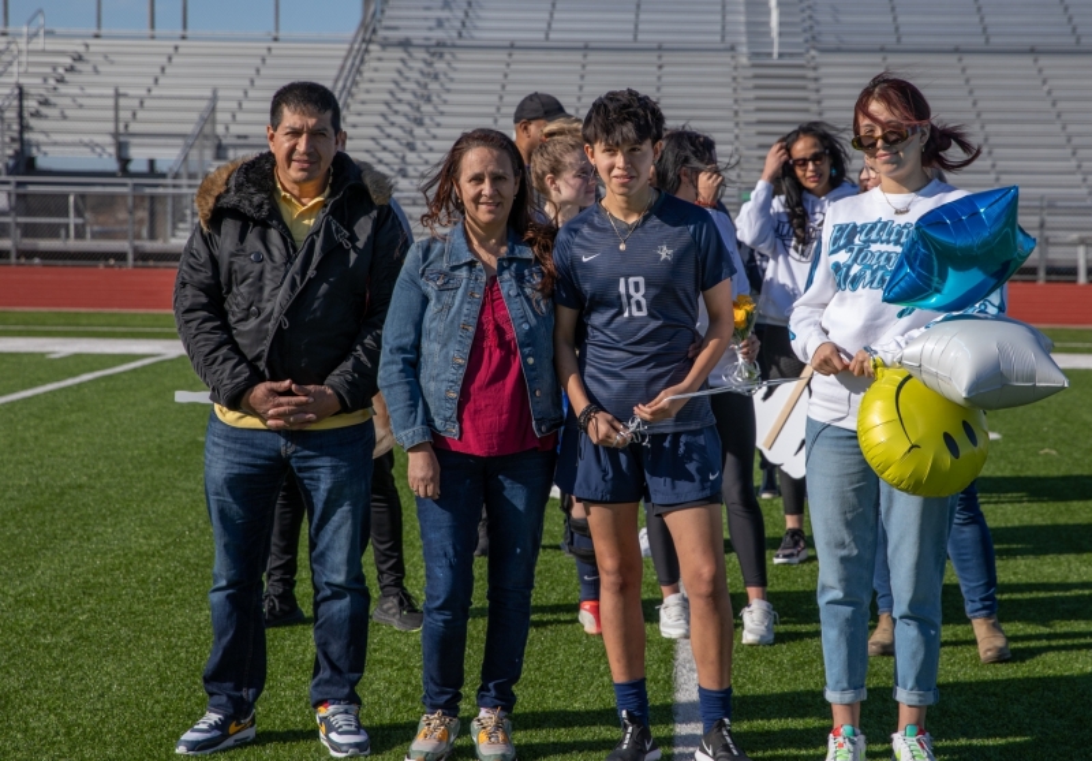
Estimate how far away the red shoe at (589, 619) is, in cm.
424.2
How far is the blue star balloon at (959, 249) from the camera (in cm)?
274.8
